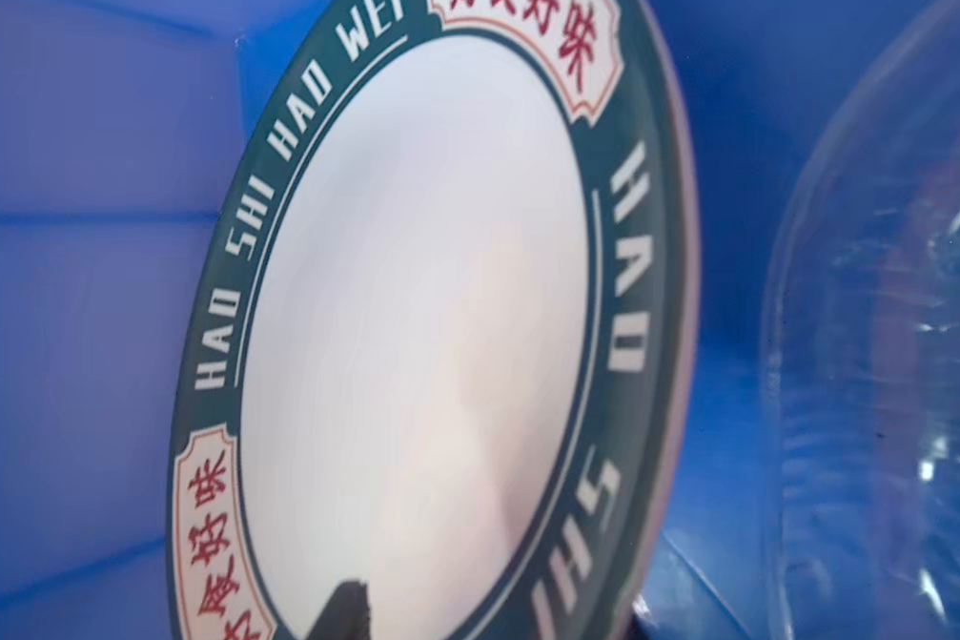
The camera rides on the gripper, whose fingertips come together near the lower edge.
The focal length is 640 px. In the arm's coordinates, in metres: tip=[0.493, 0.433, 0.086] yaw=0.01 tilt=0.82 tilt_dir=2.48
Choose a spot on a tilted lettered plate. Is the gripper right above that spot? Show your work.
Tilted lettered plate: pixel (417, 338)
Spot straight below the gripper: (470, 612)
Error right in the picture ~ -0.041 m
Error up in the picture ~ 0.032 m
Picture right, in the arm's axes = (cos(yaw), sin(yaw)) = (cos(0.01), sin(0.01)) = (1.000, 0.010)
Picture up, in the arm's axes = (-sin(yaw), cos(yaw)) = (-0.010, 1.000)
Move = error right * picture right + error up * picture up = -0.041 * (1.000, 0.010) + 0.032 * (-0.010, 1.000) = (-0.041, 0.032) m
Target = tip + move = (0.493, 0.433) + (-0.041, 0.032) = (0.452, 0.465) m
Length of the move = sqrt((-0.041)**2 + 0.032**2) = 0.052 m
Lined up (within 0.02 m)? 0.052 >= 0.02, so no
